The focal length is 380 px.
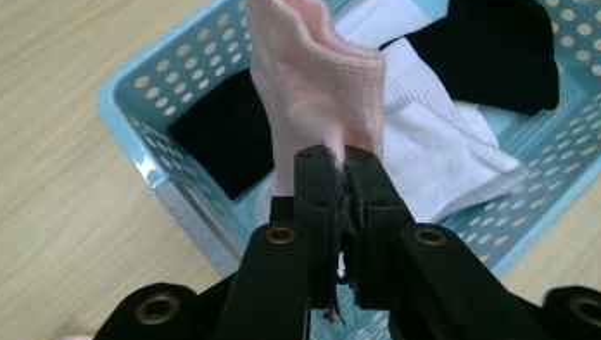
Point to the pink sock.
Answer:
(313, 85)

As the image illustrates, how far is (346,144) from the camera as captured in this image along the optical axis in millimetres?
131

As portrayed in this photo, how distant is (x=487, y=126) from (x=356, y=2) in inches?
5.45

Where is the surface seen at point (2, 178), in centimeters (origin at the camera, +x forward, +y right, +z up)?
(27.4, -21.9, -0.6)

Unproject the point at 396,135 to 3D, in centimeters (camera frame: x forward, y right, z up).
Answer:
(25.0, 6.4, 2.3)

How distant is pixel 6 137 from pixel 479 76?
35.1cm

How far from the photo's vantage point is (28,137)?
0.279 metres

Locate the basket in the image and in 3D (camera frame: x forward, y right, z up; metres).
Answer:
(135, 100), at (0.221, -0.098, 0.041)

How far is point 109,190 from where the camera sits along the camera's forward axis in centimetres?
27.4

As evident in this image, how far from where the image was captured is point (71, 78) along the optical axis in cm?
28.7

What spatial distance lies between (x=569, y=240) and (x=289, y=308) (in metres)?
0.297

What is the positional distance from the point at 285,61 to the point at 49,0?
284mm

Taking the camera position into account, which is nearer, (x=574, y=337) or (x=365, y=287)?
(x=574, y=337)

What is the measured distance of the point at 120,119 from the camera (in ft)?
0.642

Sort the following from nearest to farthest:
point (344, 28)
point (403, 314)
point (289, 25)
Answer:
point (403, 314), point (289, 25), point (344, 28)

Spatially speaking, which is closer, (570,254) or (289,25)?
(289,25)

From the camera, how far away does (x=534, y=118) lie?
28.4 cm

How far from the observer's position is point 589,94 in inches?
11.10

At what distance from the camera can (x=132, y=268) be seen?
0.871 feet
